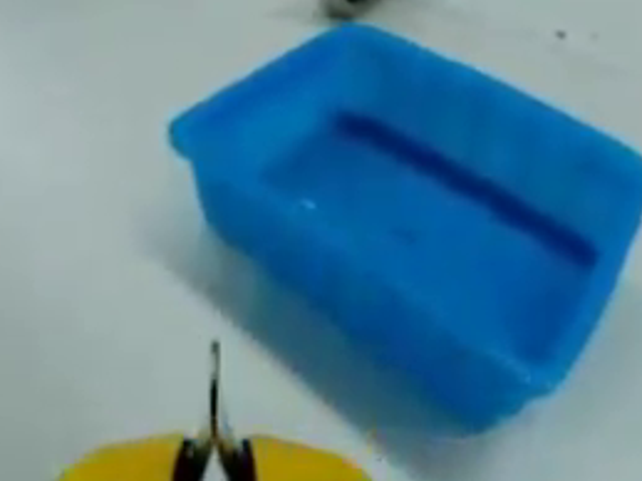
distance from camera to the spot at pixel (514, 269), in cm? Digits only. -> 22.1
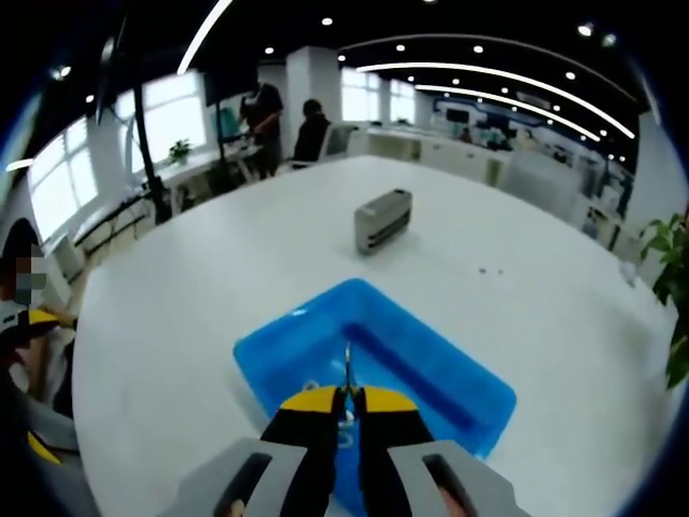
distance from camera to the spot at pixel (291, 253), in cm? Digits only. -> 32.9
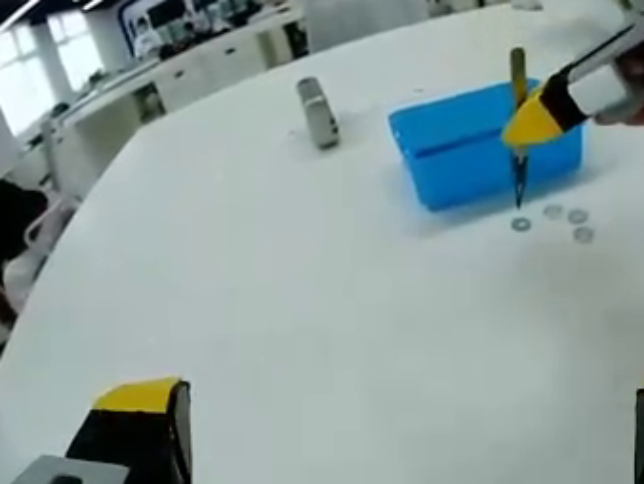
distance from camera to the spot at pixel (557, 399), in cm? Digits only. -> 17.9
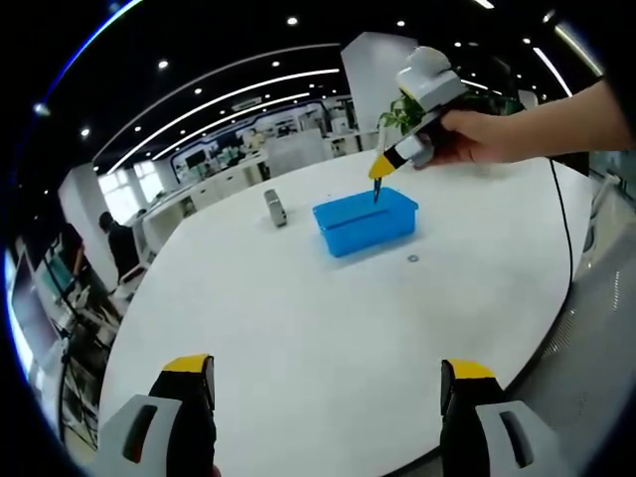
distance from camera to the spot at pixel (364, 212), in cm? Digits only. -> 43.1
